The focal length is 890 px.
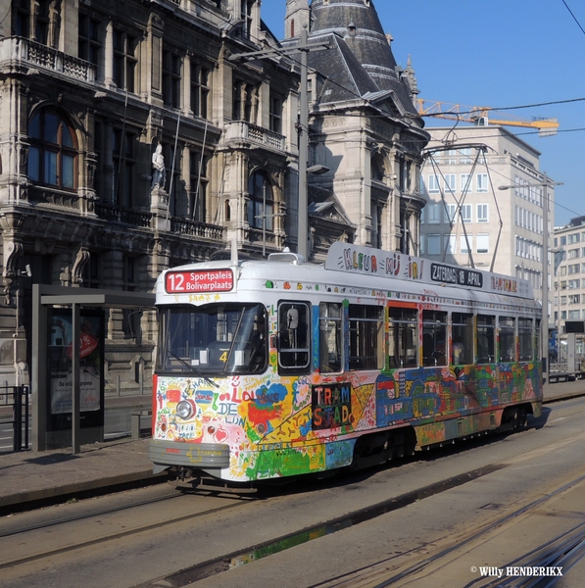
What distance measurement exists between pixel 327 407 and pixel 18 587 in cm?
543

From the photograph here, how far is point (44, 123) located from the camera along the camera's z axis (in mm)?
31062

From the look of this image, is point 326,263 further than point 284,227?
No

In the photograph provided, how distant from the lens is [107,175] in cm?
3459

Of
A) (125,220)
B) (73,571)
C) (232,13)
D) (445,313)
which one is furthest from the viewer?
(232,13)

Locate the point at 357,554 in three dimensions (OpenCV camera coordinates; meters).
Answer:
(0.63, 2.53, 8.61)

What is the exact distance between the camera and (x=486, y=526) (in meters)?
9.84

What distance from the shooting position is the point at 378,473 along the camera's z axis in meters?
14.0

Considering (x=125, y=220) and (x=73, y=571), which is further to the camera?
(x=125, y=220)

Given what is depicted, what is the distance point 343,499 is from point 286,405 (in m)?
1.55

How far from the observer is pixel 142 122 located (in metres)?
36.1

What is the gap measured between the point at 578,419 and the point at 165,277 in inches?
627

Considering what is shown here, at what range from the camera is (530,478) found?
13.5 meters

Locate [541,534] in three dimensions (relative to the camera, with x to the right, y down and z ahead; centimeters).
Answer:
(265, 256, 942)

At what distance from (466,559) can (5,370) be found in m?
23.6

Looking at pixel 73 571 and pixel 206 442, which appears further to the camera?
pixel 206 442

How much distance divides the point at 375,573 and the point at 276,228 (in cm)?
3566

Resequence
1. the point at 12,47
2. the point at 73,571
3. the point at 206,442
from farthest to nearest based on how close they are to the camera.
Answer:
the point at 12,47
the point at 206,442
the point at 73,571

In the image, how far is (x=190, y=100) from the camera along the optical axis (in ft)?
129

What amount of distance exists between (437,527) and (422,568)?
1.93 m

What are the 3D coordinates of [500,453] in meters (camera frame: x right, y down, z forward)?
(3.92, 3.01, 16.73)

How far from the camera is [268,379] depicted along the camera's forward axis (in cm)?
1117

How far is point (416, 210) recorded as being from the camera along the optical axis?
6159 centimetres
